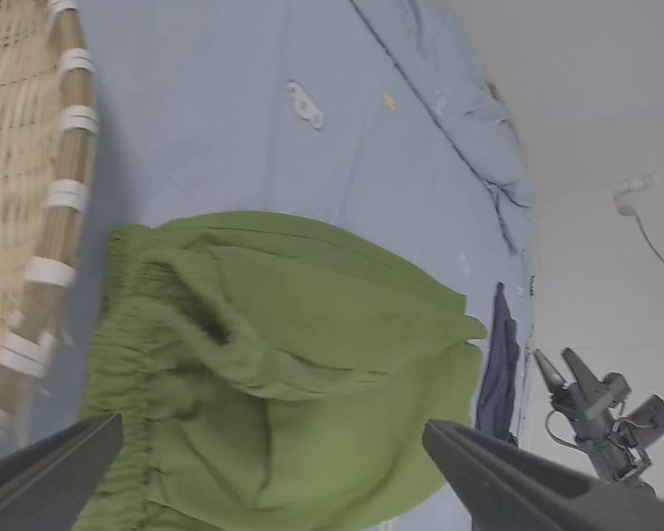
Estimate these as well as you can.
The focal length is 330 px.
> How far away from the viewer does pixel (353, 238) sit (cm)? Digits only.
29.3
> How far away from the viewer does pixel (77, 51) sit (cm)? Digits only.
8.1
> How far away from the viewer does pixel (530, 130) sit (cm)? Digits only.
160.2
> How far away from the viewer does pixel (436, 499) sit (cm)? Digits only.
42.2
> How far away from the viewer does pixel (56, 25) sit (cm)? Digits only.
7.7
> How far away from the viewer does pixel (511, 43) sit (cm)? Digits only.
123.9
